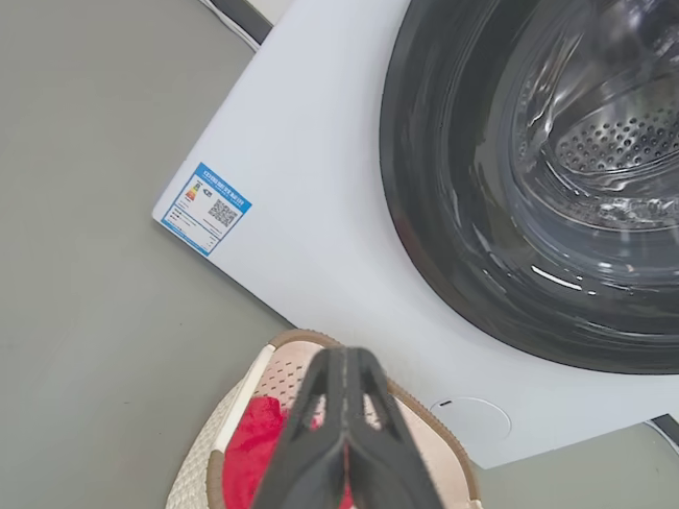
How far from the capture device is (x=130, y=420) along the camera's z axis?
51.4 cm

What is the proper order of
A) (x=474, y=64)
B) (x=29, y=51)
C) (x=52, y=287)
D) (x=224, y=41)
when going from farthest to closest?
(x=224, y=41)
(x=29, y=51)
(x=52, y=287)
(x=474, y=64)

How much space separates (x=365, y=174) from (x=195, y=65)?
552 millimetres

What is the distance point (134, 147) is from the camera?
0.735 meters

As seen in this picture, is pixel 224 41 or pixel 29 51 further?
pixel 224 41

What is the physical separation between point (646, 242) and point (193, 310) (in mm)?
521

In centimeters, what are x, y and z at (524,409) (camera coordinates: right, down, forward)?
(24.6, 20.6, 65.7)

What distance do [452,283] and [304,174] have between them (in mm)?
195

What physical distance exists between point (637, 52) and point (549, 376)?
14.23 inches

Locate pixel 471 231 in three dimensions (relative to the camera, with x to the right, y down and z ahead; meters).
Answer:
(0.131, -0.022, 0.514)

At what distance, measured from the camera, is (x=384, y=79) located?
48.2cm

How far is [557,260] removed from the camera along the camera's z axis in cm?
53.2

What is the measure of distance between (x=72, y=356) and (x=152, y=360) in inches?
3.30

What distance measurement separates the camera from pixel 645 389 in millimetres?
577

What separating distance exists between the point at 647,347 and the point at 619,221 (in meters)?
0.141

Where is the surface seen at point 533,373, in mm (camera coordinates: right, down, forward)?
(241, 148, 618)

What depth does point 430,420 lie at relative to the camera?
0.553 m

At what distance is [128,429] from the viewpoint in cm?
50.7

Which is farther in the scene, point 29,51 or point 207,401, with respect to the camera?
point 29,51

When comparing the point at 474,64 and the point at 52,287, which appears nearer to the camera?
the point at 474,64

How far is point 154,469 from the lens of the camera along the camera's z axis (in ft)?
1.630

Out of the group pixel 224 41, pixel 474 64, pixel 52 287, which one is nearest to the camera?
pixel 474 64

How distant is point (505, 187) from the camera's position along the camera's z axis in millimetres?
503
